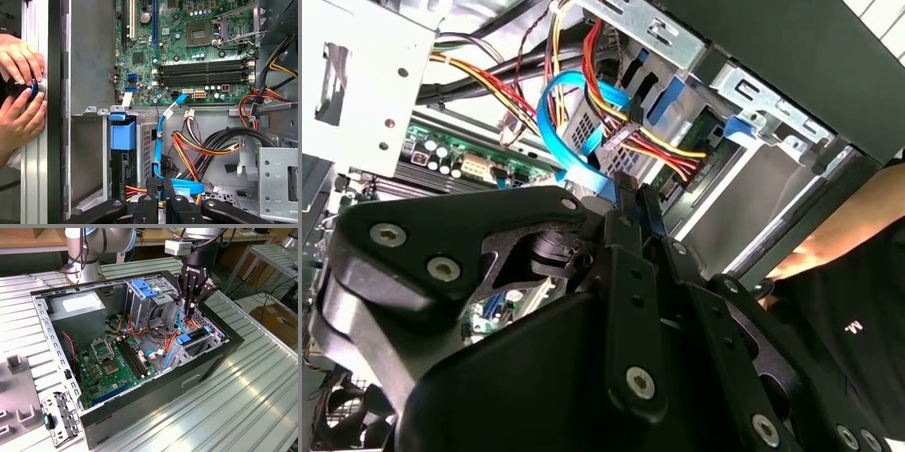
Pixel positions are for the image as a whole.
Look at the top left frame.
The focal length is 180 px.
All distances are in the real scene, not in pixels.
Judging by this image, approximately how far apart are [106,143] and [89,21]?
20.0cm

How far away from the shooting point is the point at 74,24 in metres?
0.254

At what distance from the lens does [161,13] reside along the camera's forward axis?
33.3cm

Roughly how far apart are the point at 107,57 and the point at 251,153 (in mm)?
282

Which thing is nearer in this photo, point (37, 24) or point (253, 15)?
point (253, 15)

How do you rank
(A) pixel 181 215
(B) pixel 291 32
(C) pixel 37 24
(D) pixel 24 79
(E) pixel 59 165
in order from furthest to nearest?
(C) pixel 37 24 → (D) pixel 24 79 → (B) pixel 291 32 → (E) pixel 59 165 → (A) pixel 181 215

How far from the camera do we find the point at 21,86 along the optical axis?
394 mm

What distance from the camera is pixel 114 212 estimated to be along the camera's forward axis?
96mm

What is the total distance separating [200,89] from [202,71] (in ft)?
0.099

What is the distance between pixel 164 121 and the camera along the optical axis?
33.7 cm

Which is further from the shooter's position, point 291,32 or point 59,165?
point 291,32

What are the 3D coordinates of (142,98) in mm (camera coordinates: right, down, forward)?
(-12, -29, 341)

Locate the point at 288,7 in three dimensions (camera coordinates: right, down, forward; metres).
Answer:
(0.150, -0.115, 0.196)

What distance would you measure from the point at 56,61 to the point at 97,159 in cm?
16.4

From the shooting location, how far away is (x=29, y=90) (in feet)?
1.319

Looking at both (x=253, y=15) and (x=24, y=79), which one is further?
(x=24, y=79)

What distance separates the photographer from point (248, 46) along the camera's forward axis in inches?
11.33

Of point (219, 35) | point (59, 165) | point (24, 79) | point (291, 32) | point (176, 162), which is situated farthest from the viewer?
point (24, 79)

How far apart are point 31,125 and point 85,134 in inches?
8.64

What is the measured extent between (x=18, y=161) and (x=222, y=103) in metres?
0.842

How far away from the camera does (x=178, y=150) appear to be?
26.8 cm

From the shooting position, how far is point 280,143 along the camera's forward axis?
0.196 metres

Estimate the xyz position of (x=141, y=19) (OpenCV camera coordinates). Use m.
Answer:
(-0.013, -0.175, 0.337)
